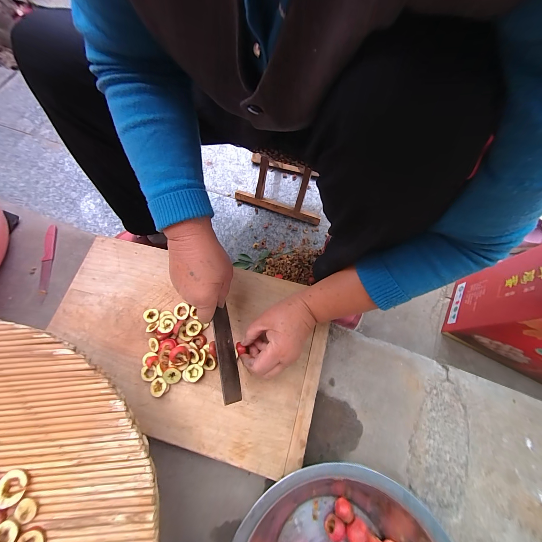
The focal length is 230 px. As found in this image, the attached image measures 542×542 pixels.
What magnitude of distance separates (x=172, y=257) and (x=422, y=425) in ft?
1.49

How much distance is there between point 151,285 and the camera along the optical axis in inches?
16.54

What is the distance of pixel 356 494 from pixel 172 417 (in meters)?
0.29

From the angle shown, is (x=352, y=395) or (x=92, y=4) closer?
(x=92, y=4)

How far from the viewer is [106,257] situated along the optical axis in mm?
437

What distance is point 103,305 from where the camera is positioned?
410mm

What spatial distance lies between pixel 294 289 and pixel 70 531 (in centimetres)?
37.2

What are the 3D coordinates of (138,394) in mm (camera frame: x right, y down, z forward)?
(-203, 191, 361)

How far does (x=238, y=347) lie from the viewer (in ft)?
1.18

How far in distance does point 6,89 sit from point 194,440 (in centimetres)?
160.1

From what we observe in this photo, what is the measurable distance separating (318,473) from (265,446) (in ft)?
0.26

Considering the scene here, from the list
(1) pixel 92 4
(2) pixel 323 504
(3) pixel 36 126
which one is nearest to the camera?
(1) pixel 92 4

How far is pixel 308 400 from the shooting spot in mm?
355

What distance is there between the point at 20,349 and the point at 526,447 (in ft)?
2.40

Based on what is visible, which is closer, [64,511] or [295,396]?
[64,511]

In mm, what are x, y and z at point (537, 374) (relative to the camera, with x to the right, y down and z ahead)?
(526, 204, 462)

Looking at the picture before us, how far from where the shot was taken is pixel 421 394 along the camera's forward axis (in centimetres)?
38.3

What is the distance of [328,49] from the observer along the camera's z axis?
0.16 meters

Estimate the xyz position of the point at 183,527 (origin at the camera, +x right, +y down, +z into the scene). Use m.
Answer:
(-0.124, 0.363, 0.331)

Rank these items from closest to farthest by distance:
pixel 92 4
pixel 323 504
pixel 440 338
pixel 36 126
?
1. pixel 92 4
2. pixel 323 504
3. pixel 440 338
4. pixel 36 126

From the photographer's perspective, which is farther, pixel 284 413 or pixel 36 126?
pixel 36 126

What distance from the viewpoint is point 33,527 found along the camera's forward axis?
0.23m

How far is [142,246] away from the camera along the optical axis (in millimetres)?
446
